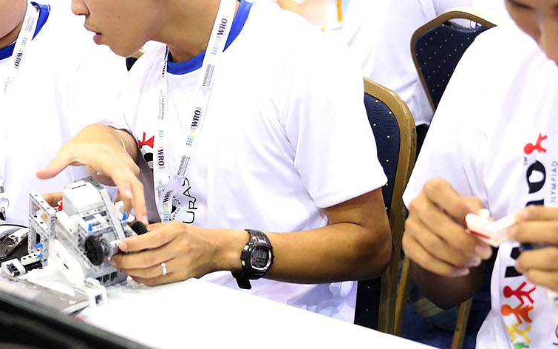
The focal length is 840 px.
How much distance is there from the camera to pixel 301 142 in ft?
5.61

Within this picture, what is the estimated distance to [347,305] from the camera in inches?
74.8

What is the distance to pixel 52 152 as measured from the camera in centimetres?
227

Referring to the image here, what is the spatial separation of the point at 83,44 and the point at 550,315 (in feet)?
4.80

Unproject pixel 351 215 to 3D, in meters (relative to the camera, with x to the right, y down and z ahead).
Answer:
(0.14, 0.08, 1.71)

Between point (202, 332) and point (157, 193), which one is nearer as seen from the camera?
point (202, 332)

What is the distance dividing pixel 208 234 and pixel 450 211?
1.69 feet

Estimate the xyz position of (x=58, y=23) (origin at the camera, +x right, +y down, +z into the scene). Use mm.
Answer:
(-627, -430, 2315)

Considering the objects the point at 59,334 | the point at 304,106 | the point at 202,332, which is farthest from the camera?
the point at 304,106

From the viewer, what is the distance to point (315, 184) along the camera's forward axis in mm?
1706

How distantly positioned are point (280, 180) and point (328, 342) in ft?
2.03

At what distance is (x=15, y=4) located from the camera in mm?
2172

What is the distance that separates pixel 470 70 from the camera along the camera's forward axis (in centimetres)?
146

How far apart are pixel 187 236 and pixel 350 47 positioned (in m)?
2.10

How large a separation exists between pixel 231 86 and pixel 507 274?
2.21 feet

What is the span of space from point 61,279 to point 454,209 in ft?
2.33

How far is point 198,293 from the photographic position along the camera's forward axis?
4.66 ft

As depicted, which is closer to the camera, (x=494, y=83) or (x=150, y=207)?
(x=494, y=83)

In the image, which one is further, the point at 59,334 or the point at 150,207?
the point at 150,207

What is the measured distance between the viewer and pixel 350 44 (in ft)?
11.3

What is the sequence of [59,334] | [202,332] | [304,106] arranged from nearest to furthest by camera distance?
1. [59,334]
2. [202,332]
3. [304,106]

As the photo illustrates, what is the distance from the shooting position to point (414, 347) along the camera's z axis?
120 centimetres

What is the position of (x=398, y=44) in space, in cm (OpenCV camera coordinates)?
(47, -51, 332)
